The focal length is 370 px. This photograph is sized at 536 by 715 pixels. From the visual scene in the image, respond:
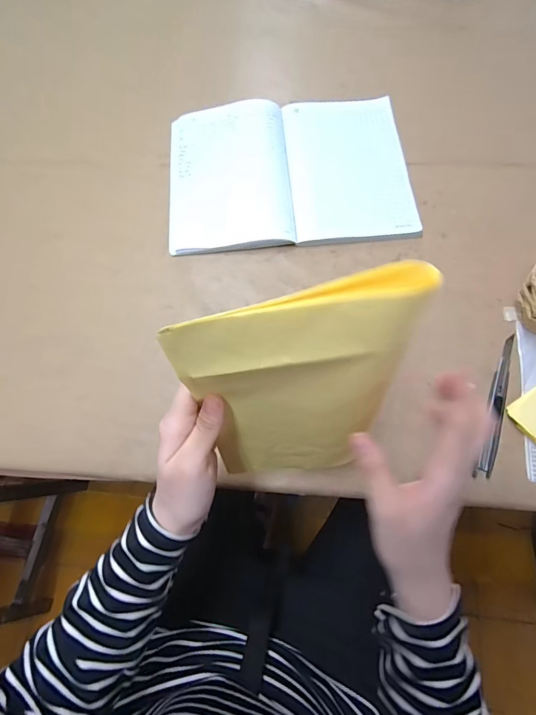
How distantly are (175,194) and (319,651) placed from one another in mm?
628

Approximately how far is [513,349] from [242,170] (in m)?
0.435

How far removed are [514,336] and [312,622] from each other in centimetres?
43.4

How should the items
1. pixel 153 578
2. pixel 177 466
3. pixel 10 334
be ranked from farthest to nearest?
1. pixel 10 334
2. pixel 153 578
3. pixel 177 466

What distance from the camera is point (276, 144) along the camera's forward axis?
0.548 metres

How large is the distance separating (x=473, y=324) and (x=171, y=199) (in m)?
0.443

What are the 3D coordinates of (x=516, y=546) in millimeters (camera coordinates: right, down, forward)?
(674, 511, 1013)

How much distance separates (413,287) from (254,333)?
0.092 m

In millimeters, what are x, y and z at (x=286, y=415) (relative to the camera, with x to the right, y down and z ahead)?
(15, 46, 297)

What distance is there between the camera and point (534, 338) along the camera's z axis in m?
0.451

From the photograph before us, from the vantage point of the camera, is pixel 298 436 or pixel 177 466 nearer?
pixel 177 466

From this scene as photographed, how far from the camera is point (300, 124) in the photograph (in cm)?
56.3

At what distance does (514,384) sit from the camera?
433mm

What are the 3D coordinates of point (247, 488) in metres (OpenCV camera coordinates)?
(-0.022, 0.140, 0.402)

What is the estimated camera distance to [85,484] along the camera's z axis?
1.066 m

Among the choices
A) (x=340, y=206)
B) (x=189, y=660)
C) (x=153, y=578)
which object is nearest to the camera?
(x=153, y=578)

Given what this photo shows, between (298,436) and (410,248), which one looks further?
(410,248)

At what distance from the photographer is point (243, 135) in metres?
0.555

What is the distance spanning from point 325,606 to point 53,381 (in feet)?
1.477

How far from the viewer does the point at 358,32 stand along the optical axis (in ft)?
2.279

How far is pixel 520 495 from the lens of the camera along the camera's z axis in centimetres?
40.2

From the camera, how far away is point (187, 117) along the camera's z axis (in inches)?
22.77
